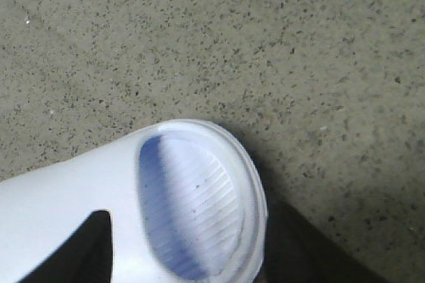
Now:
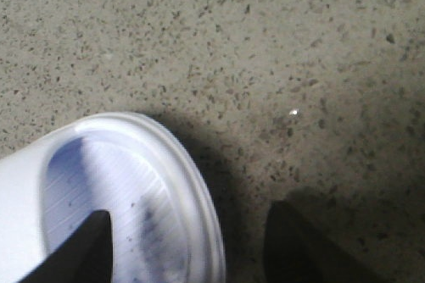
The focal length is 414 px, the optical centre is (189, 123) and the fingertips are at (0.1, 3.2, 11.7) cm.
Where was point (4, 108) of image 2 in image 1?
[90, 113]
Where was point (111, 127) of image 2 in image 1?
[187, 128]
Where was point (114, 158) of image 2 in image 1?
[185, 151]
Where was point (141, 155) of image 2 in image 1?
[208, 149]
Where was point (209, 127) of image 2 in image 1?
[258, 136]
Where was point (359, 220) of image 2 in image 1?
[367, 207]
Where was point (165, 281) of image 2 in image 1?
[222, 239]
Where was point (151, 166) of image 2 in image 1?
[215, 157]
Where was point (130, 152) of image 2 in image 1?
[199, 147]
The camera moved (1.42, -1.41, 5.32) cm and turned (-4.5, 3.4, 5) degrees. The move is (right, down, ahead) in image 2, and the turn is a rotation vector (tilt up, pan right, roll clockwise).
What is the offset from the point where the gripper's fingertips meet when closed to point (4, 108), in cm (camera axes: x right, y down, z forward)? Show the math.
Match in image 1: (90, 113)
Lens distortion: small
With the camera's turn undone = (90, 113) rotated by (4.5, -3.4, -5) degrees = (61, 90)
Shift in x = 61 - 4 = 57 px
Pixels from centre = 61 - 189 = -128 px
Depth = (focal length * move right - pixels from centre * move ahead) / shift = (414 * 1.42 - (-128) * 5.32) / 57 = (587.88 - (-680.96)) / 57 = 1268.84 / 57 = 22.3 cm
Right of the camera = (x - centre x) * depth / focal length = (4 - 189) * 22.3 / 414 = -10.0 cm
Down from the camera = (y - centre y) * depth / focal length = (108 - 123) * 22.3 / 414 = -0.8 cm
From the fingertips = (right, down, depth) - fingertips = (-10.0, -0.8, 22.3) - (0.1, 3.2, 11.7) = (-10.1, -4.0, 10.6) cm
Between the fingers? no
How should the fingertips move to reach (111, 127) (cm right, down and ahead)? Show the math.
Match in image 1: (187, 128)
Lens distortion: small
With the camera's turn undone = (187, 128) rotated by (4.5, -3.4, -5) degrees = (161, 97)
Shift in x = 161 - 111 = 50 px
Pixels from centre = 161 - 189 = -28 px
Depth = (focal length * move right - pixels from centre * move ahead) / shift = (414 * 1.42 - (-28) * 5.32) / 50 = (587.88 - (-148.96)) / 50 = 736.84 / 50 = 14.7 cm
Right of the camera = (x - centre x) * depth / focal length = (111 - 189) * 14.7 / 414 = -2.8 cm
Down from the camera = (y - centre y) * depth / focal length = (127 - 123) * 14.7 / 414 = 0.1 cm
From the fingertips = (right, down, depth) - fingertips = (-2.8, 0.1, 14.7) - (0.1, 3.2, 11.7) = (-2.9, -3.1, 3.0) cm
Between the fingers? no
